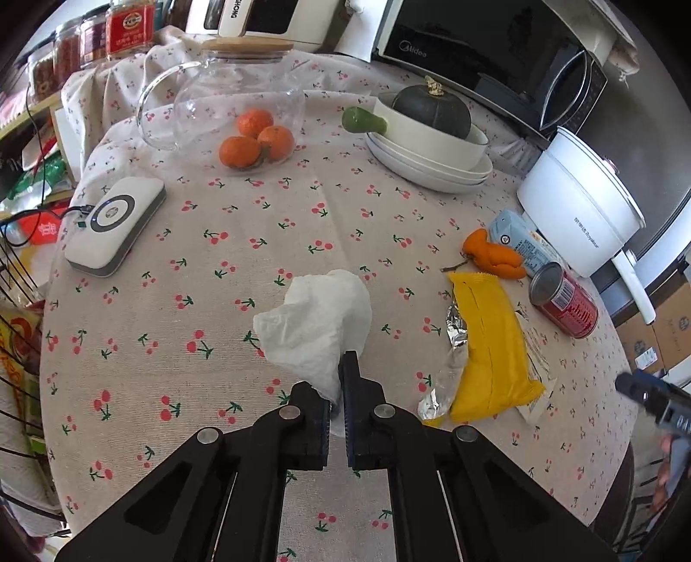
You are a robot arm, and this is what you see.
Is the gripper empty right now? No
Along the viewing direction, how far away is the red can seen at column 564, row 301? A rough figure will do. 7 inches
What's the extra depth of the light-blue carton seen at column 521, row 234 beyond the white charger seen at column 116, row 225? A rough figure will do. 3 inches
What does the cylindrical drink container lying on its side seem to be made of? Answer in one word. Metal
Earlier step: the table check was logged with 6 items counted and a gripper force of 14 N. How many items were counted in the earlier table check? 6 items
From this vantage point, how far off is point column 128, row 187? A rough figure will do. 6 inches
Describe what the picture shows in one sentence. A black gripper holds a crumpled white tissue over a table with a cherry-print cloth, with a clear jug of orange fruit, a white pot, bowls, a can and a yellow packet around it.
